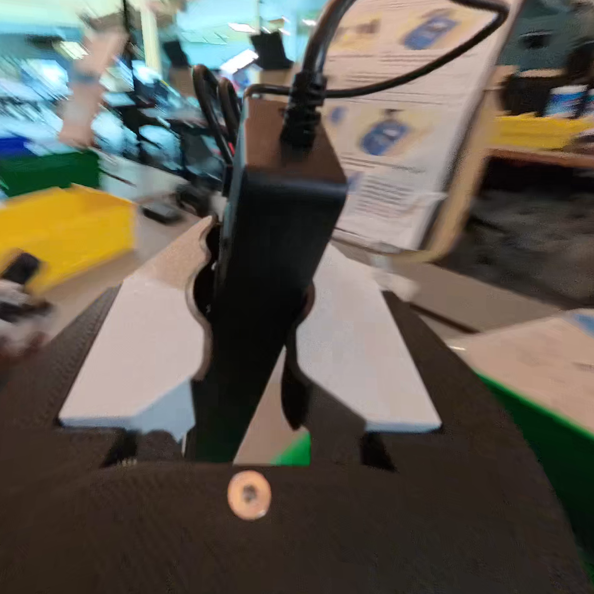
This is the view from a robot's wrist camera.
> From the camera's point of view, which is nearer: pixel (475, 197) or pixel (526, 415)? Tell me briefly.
Pixel (526, 415), I think.
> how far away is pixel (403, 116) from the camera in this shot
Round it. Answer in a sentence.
That's 47 cm.
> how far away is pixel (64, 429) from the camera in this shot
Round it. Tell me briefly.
Somewhere near 6 cm.
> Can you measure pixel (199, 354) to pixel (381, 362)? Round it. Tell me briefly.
Just about 4 cm.
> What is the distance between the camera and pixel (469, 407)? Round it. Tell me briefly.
Somewhere near 7 cm.
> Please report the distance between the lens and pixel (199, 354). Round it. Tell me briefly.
8 cm.
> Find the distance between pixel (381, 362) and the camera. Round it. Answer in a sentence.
I'd say 8 cm.
